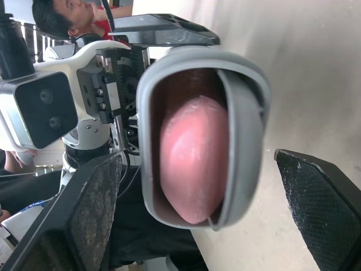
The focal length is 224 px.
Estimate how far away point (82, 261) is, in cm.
6.0
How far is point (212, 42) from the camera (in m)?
0.103
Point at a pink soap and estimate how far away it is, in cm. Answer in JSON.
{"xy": [194, 158], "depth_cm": 6.2}
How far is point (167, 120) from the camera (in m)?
0.073
